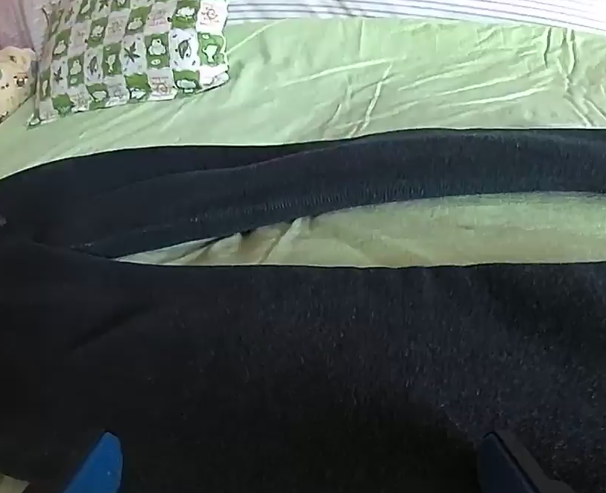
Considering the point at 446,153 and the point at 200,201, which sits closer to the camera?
the point at 446,153

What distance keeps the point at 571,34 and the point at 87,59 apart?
2.059ft

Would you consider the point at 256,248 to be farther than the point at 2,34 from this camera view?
No

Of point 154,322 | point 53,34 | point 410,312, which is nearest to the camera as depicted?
point 410,312

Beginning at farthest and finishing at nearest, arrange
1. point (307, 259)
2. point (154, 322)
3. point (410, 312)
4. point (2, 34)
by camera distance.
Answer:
point (2, 34), point (307, 259), point (154, 322), point (410, 312)

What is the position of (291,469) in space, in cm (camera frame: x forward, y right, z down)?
(12.1, -0.3, 6.4)

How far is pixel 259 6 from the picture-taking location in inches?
22.29

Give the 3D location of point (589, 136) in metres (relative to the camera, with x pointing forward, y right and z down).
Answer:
(0.231, 0.170, -0.071)

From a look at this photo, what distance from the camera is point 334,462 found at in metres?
0.120

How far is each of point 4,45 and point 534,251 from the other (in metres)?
0.928

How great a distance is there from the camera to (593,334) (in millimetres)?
133

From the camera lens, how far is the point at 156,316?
0.199 metres

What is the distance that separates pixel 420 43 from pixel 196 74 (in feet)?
0.888

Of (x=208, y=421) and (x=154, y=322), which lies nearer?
(x=208, y=421)

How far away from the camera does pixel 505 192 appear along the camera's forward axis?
0.239 metres

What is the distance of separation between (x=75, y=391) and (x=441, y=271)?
6.34 inches

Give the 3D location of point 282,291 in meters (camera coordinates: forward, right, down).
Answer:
(0.193, -0.008, 0.019)

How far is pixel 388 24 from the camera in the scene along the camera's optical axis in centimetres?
51.3

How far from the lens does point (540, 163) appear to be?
22.8cm

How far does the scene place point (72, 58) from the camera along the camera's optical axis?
0.566 m

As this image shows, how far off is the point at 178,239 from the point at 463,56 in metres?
0.384

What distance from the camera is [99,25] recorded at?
0.553 m

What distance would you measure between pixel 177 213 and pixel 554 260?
0.716ft
